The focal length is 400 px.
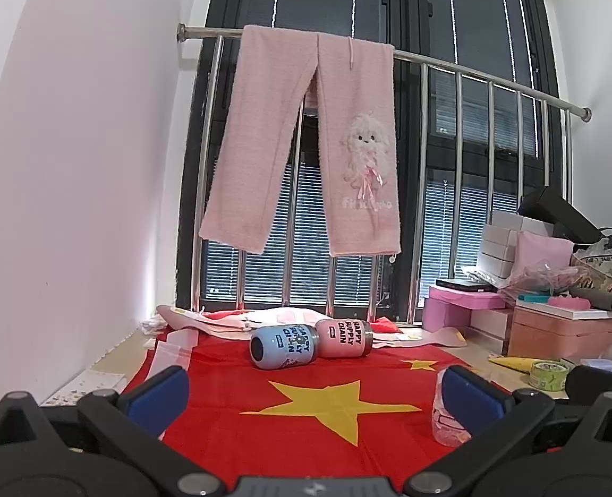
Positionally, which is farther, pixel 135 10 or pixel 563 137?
pixel 563 137

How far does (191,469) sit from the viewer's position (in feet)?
0.203

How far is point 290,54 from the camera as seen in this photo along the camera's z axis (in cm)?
107.6

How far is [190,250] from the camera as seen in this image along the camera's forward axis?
46.30 inches

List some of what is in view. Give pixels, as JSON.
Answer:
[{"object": "cup", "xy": [445, 423]}]

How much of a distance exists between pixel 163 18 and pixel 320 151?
580 mm

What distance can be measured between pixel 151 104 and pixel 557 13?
6.068ft

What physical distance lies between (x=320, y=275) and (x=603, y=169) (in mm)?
1182

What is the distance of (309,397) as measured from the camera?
581 millimetres

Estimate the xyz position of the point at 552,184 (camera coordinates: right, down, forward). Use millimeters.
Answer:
(978, -269, 1343)

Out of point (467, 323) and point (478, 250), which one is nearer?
point (467, 323)

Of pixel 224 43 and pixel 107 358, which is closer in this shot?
pixel 107 358

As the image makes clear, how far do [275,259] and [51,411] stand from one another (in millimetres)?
1103

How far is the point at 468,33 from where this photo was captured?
1.366m

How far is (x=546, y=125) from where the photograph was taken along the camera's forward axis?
1277 mm

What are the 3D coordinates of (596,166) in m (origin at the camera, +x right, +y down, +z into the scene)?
(1.149, -0.344, 1.238)

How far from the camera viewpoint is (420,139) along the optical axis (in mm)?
1195

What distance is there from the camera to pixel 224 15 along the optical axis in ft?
3.958
